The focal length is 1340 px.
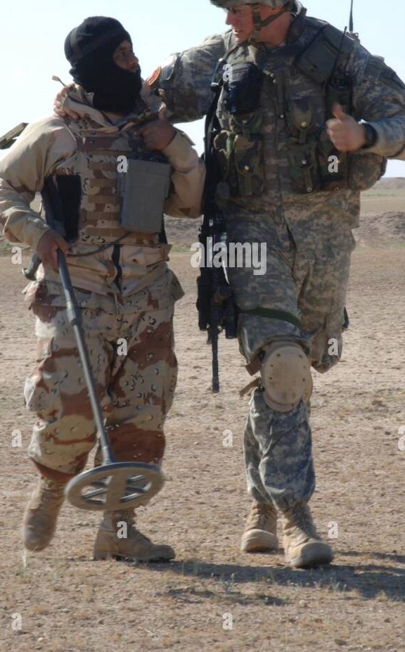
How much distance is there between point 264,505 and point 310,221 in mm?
1181

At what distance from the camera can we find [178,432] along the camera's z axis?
797 cm

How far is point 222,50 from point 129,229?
3.31 ft

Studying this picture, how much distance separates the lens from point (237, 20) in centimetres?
539

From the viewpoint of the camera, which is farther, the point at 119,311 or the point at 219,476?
the point at 219,476

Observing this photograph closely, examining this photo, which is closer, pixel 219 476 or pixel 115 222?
pixel 115 222

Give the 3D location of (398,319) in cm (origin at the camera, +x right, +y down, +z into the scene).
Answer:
(193, -6, 1322)

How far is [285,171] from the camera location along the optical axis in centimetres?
540

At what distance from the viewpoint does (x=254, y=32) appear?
5.44 m

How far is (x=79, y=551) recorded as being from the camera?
5.53m

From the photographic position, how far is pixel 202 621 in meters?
4.58

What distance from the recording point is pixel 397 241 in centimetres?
2493

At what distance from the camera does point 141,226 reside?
5.17 m

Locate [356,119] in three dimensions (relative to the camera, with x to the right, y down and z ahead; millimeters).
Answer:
(629, -846, 5476)

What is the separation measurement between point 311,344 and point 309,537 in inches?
34.1

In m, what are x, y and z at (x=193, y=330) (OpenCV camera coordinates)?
(-0.09, 0.04, 12.73)

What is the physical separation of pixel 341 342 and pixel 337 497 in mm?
984

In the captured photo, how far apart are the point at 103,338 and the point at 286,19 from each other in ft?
5.00

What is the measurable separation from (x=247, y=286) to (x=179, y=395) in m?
3.89

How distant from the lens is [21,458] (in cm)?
732

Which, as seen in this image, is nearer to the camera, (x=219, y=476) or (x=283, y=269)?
(x=283, y=269)
